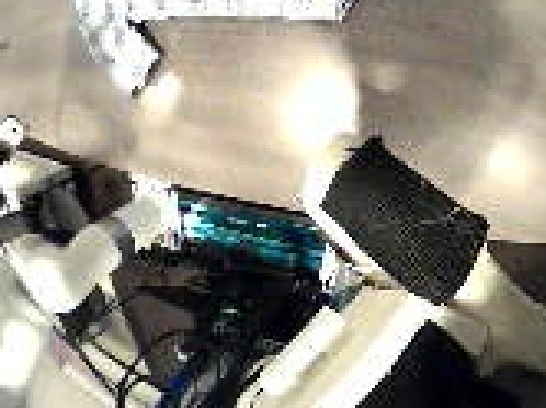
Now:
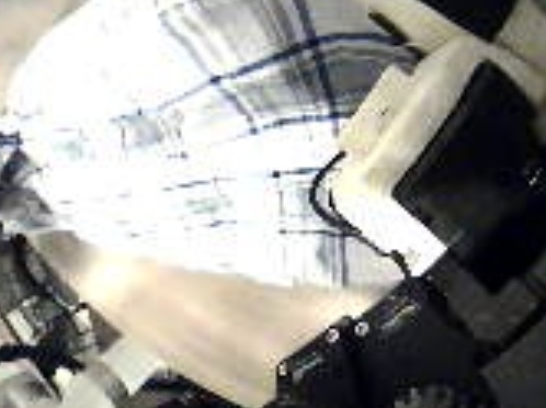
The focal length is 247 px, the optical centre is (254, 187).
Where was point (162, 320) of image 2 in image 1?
[158, 122]
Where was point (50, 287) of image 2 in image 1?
hidden
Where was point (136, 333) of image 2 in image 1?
[138, 161]
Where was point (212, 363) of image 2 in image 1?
[199, 146]
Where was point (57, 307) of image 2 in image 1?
hidden
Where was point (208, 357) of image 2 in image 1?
[195, 138]
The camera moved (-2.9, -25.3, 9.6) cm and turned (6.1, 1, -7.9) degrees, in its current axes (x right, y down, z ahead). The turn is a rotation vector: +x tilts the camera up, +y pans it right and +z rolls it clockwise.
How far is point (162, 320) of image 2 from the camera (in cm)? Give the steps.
Match in image 1: (158, 122)
Lens distortion: too large to triangulate
Depth by eye: about 28.1 cm
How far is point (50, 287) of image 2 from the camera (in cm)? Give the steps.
Match in image 1: hidden, so can't triangulate
Depth by eye: about 127.3 cm
